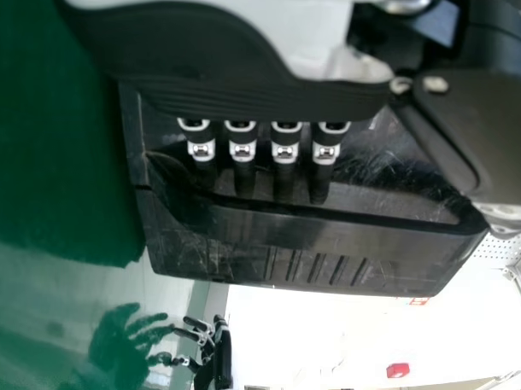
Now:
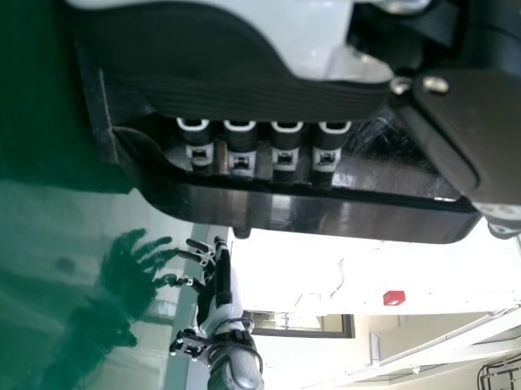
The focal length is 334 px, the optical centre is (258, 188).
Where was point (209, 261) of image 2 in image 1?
[208, 341]
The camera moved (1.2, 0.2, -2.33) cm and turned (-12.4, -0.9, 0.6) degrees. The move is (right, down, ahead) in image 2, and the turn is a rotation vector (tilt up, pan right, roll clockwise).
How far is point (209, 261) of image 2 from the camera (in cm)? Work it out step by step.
In image 1: (208, 341)
Lens distortion: too large to triangulate
Depth ≈ 43.7 cm
